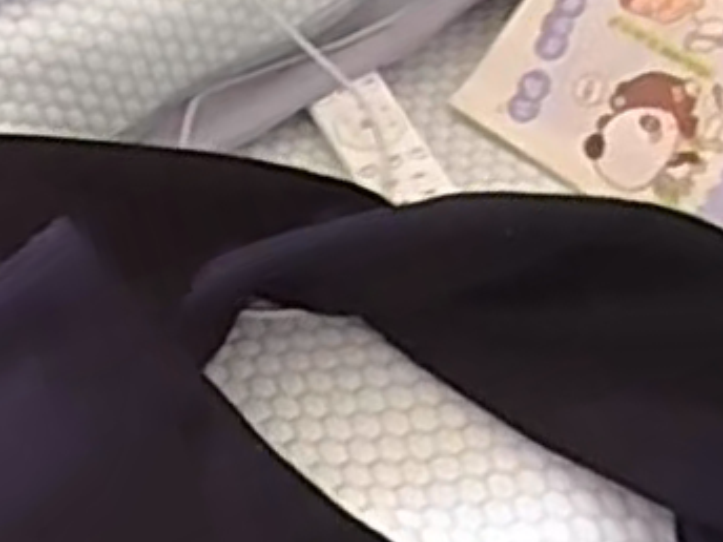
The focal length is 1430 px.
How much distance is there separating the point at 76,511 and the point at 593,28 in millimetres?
328

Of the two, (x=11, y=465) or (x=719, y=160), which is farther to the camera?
(x=719, y=160)

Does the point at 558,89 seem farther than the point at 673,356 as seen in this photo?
Yes

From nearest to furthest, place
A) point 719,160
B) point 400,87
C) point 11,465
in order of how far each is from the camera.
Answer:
1. point 11,465
2. point 719,160
3. point 400,87

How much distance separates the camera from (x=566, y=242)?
521 millimetres

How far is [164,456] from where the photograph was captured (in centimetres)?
48.9

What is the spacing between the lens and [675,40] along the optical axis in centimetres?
63.7

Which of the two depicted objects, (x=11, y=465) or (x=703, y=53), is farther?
(x=703, y=53)

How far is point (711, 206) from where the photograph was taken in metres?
0.611

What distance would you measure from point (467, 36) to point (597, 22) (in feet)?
0.262

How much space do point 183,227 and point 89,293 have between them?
0.320 feet

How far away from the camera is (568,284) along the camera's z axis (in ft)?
1.702

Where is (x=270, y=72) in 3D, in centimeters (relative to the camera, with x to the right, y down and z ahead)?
(-4.3, -9.4, 67.1)

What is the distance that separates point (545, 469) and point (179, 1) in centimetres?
25.0

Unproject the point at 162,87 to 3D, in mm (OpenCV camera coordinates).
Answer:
(-88, -82, 631)

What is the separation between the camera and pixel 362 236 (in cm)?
52.3

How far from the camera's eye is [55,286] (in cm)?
49.4

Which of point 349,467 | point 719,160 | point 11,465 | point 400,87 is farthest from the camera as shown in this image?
point 400,87

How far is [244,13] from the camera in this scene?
632mm

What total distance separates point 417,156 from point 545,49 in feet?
0.293

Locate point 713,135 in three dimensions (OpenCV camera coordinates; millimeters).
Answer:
(152, -59, 620)

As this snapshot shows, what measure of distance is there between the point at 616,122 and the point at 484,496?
0.200 meters

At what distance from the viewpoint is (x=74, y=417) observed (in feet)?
1.598
